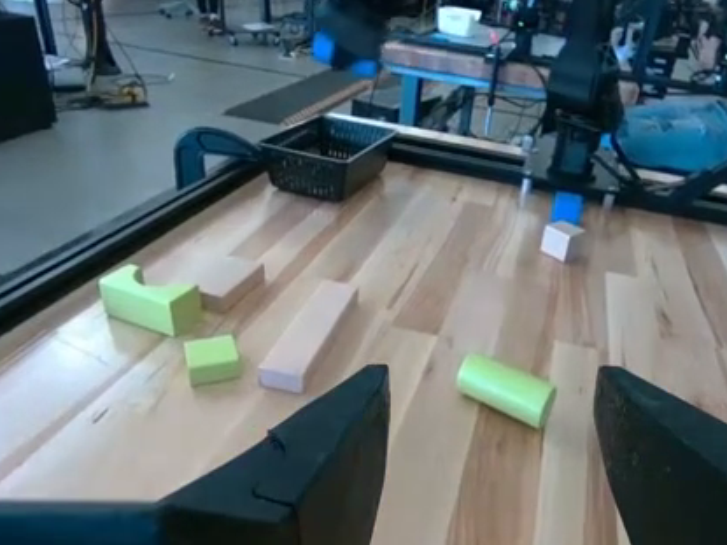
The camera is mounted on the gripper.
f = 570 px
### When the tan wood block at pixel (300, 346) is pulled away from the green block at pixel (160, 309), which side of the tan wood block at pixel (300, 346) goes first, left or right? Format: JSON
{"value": "right"}

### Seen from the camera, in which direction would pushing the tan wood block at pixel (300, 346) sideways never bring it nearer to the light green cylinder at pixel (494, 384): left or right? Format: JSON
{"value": "left"}

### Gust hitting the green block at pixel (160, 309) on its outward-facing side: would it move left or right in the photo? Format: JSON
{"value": "right"}

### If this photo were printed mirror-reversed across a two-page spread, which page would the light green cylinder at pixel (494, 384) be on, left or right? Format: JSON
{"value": "left"}

